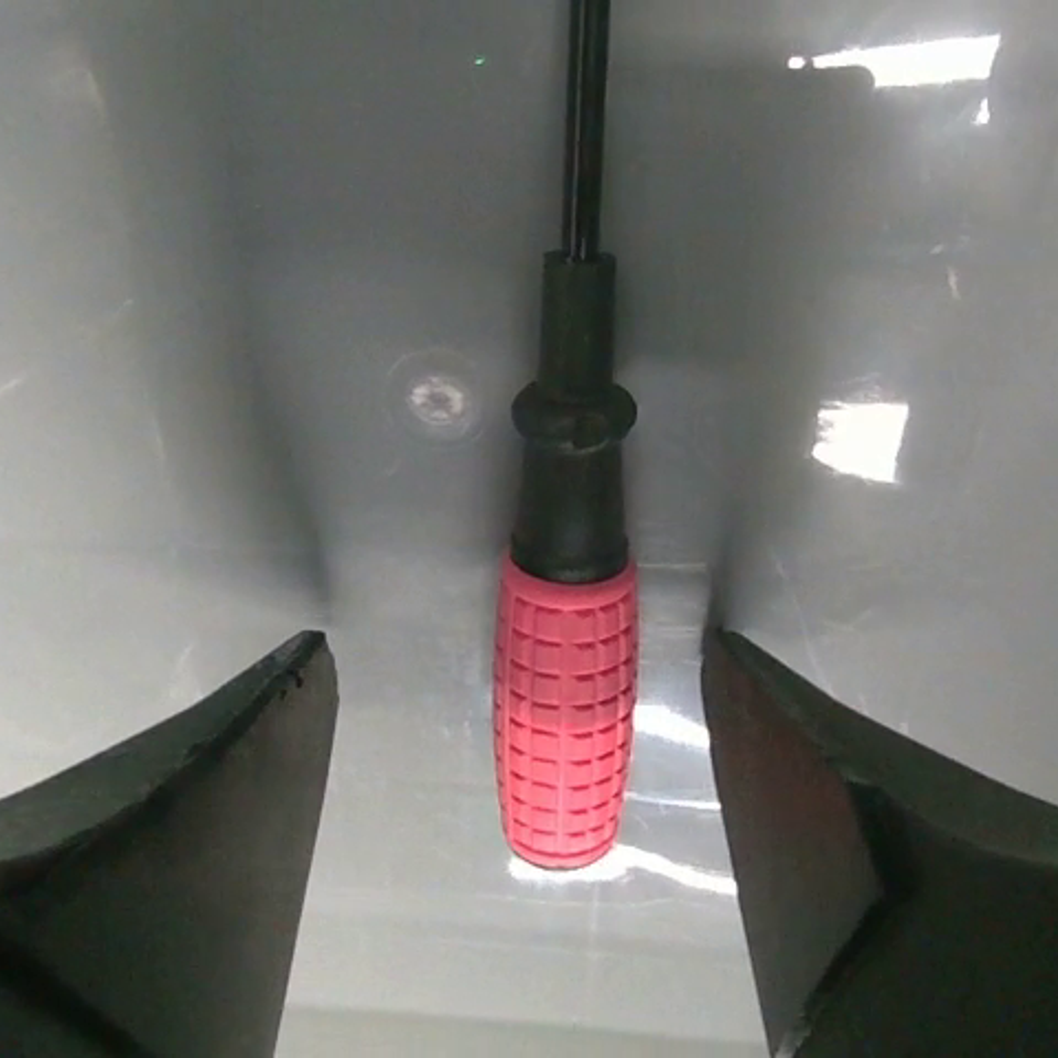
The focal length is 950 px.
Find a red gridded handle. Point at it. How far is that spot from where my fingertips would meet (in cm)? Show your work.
Where the fingertips would meet: pixel (521, 651), depth ≈ 14.9 cm
Red gridded handle: pixel (565, 622), depth ≈ 13.7 cm
Forward = object depth − fingertip depth = 13.7 − 14.9 = -1.2 cm
Right of the fingertips ≈ 0.6 cm
Down from the fingertips ≈ -0.6 cm
Total distance = √(forward² + right² + down²) = √((-1.2)² + 0.6² + (-0.6)²) = 1.5 cm
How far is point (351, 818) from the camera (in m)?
0.19
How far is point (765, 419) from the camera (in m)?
0.14
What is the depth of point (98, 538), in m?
0.16
